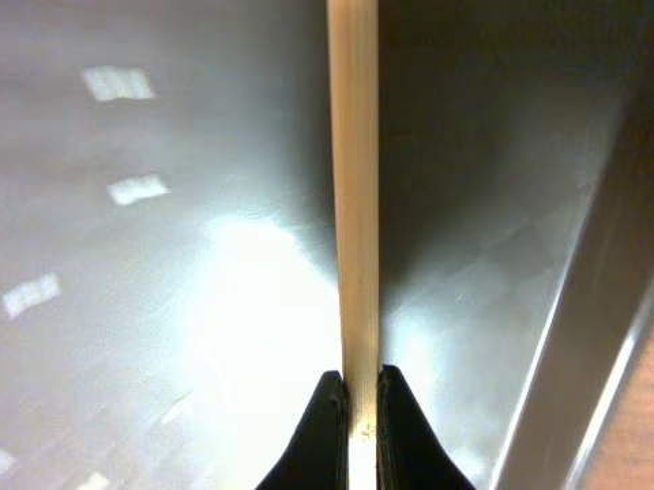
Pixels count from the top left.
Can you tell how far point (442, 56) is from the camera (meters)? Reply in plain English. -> Seen from the camera, point (442, 56) lies at a depth of 0.085 m.
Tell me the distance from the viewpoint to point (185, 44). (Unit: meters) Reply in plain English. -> Point (185, 44) lies at roughly 0.090 m from the camera.
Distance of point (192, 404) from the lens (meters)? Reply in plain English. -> From the viewpoint of this photo, point (192, 404) is 0.129 m away.
